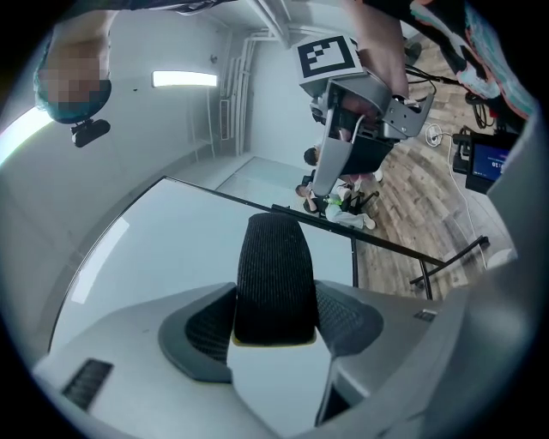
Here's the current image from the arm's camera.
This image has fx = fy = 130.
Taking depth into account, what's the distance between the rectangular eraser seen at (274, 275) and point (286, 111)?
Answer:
approximately 10.9ft
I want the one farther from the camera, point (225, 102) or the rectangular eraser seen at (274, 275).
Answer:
point (225, 102)
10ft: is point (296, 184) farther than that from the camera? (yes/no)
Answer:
no
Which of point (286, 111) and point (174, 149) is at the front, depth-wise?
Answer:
point (174, 149)
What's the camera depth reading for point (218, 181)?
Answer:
approximately 7.4ft
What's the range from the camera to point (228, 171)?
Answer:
approximately 8.3ft
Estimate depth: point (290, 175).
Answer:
approximately 9.1ft
